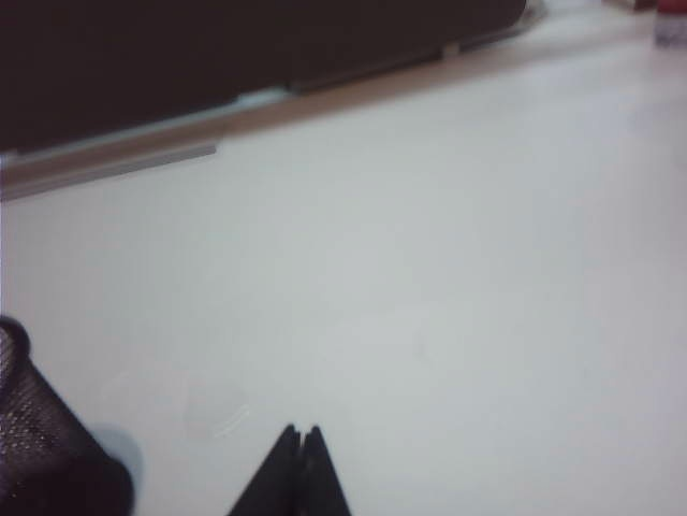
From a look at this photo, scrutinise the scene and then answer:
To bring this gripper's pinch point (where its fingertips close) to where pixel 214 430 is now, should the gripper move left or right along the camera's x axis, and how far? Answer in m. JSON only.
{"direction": "left", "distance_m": 0.064}

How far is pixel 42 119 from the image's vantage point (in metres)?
0.705

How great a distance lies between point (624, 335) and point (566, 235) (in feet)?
0.314

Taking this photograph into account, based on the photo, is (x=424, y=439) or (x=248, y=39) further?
(x=248, y=39)

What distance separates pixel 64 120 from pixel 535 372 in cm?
72.8

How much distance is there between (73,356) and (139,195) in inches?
10.27

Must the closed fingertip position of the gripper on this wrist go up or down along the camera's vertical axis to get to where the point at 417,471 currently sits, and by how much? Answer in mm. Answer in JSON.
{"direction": "down", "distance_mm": 59}

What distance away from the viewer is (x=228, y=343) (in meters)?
0.319

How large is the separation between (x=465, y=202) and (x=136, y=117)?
1.755ft

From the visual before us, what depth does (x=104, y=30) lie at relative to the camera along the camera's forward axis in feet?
2.091

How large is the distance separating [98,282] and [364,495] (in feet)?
1.027

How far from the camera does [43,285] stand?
436mm

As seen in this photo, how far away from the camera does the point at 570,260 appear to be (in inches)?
12.30

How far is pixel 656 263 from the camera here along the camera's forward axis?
11.58 inches

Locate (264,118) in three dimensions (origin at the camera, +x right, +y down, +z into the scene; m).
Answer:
(-0.119, -0.193, 0.687)

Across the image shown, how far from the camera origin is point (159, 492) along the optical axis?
0.240 metres

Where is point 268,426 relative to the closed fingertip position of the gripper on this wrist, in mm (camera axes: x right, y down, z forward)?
(-34, 52, 162)

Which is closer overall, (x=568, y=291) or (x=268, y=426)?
(x=268, y=426)

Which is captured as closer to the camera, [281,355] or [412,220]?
[281,355]

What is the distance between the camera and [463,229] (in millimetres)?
366

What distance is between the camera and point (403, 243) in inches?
14.49

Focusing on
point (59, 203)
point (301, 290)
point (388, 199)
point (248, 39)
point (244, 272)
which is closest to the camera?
point (301, 290)

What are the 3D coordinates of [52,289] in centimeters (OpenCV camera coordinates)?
(-25.9, 2.9, 42.8)

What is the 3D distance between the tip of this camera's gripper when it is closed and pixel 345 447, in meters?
0.152

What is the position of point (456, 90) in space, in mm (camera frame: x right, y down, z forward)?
(134, -207, 611)

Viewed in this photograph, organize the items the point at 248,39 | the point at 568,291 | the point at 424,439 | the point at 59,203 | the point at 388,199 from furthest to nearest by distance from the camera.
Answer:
the point at 248,39, the point at 59,203, the point at 388,199, the point at 568,291, the point at 424,439
